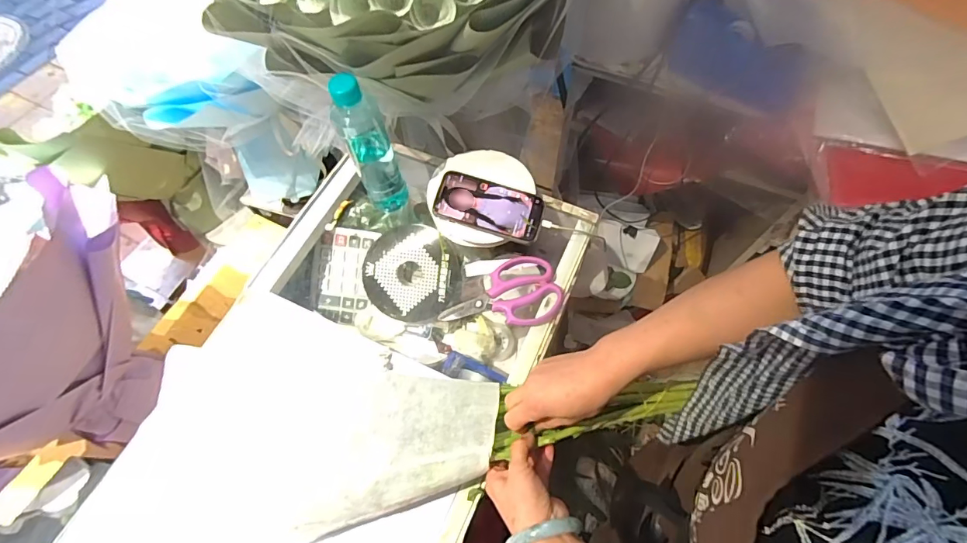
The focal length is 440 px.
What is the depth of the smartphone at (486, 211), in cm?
60.7
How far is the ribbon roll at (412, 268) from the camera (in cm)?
67.8
